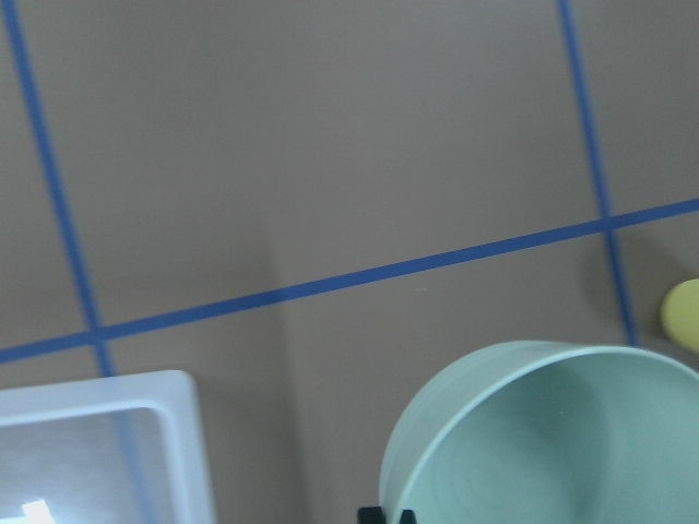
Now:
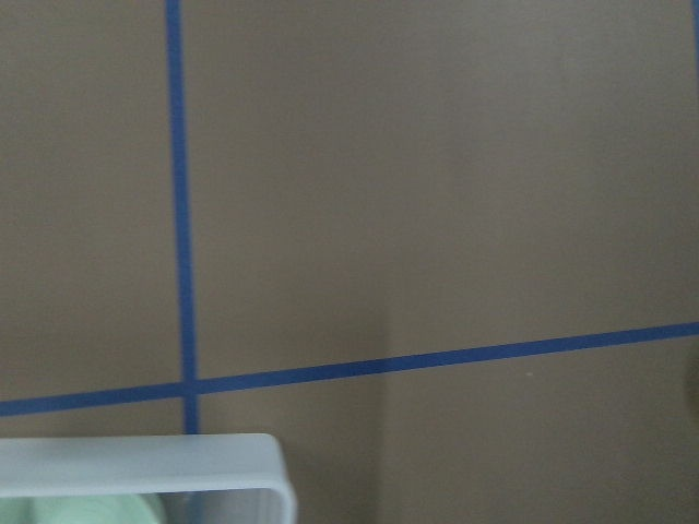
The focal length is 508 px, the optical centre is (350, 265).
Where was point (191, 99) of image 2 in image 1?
out of view
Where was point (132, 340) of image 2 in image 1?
out of view
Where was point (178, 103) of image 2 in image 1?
out of view
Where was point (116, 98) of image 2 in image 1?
out of view
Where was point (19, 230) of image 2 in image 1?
out of view
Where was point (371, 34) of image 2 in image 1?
out of view
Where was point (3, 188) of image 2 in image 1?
out of view
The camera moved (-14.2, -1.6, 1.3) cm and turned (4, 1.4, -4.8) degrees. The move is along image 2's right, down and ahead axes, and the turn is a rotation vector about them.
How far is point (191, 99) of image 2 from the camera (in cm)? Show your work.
Same point in image 1: out of view, so can't triangulate
Depth ≈ 33.7 cm
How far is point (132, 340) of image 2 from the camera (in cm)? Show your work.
Same point in image 1: out of view, so can't triangulate
Depth ≈ 33.0 cm
